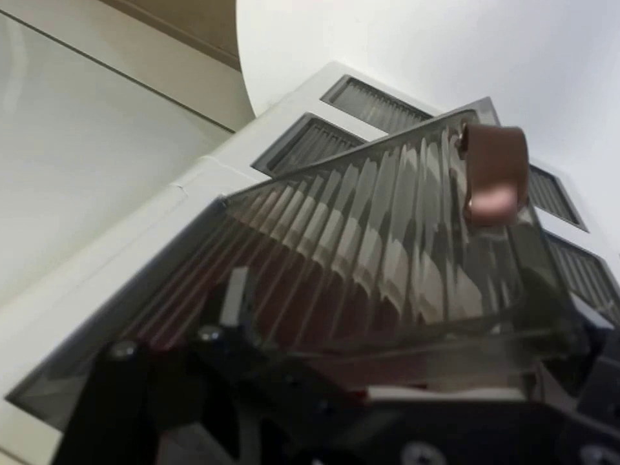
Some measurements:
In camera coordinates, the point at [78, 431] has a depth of 8.4 centimeters.
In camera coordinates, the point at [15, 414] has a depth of 17.0 centimeters.
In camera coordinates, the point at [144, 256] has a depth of 26.1 centimeters.
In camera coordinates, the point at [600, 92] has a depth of 76.2 centimeters.
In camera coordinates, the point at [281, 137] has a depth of 49.2 centimeters.
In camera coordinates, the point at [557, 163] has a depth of 83.0 centimeters.
